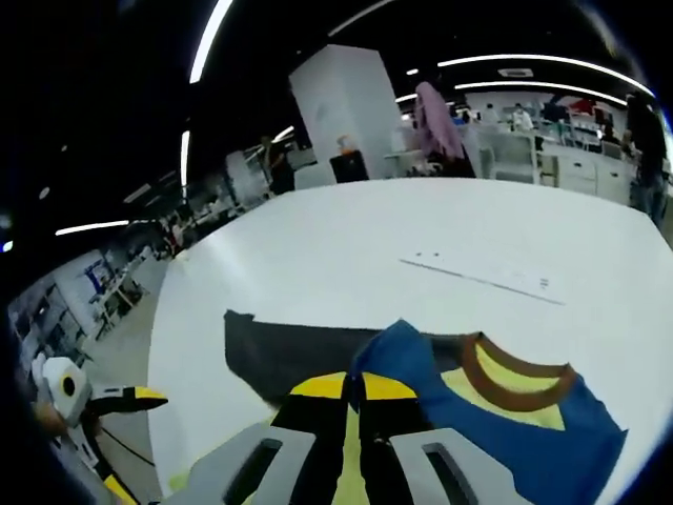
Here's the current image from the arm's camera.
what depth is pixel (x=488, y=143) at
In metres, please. Roughly 1.503 metres.
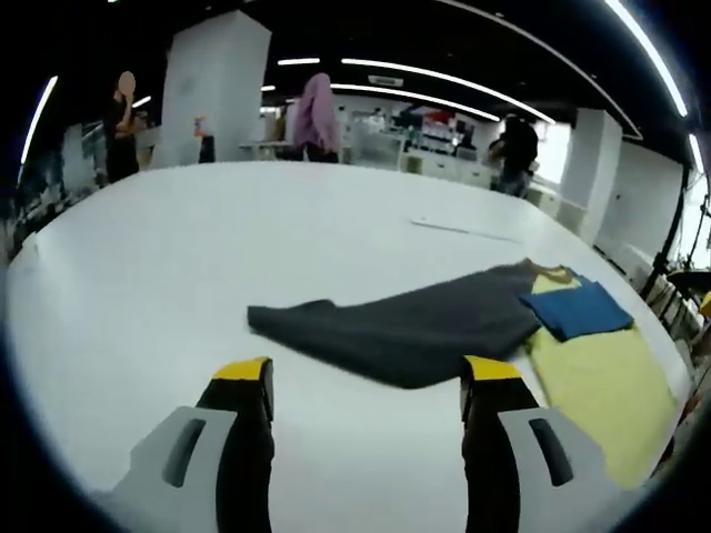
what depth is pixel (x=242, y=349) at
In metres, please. Roughly 0.173 metres.
